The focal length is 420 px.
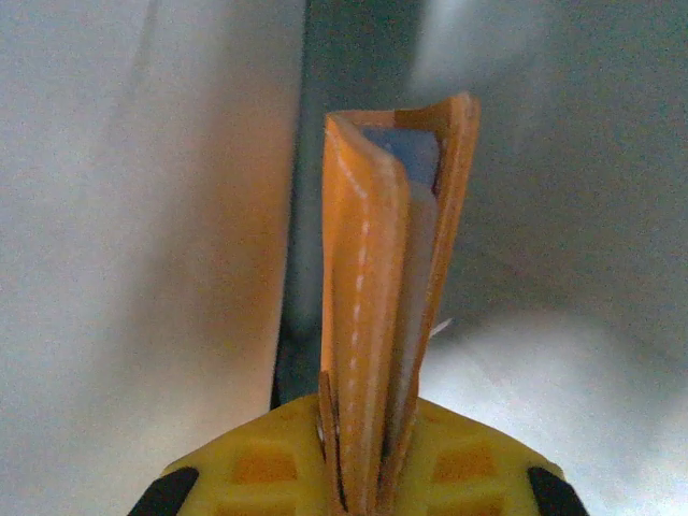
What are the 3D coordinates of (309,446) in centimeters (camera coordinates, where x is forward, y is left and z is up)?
(7.0, 0.6, -3.1)

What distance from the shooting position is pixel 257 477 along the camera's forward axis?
0.070 m

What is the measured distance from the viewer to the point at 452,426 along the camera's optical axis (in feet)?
0.250

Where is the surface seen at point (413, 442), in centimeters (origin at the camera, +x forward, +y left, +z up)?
(7.2, -1.2, -3.1)

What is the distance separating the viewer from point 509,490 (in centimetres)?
5.8

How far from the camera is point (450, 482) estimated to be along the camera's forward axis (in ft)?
0.206

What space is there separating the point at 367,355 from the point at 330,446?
23 mm

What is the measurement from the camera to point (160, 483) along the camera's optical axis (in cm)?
6.0

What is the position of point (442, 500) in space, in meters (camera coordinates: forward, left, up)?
(0.058, -0.014, -0.033)

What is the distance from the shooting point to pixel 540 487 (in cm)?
5.8

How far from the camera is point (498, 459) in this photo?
0.217 ft

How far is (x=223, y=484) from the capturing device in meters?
0.061

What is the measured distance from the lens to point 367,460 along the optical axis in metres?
0.060
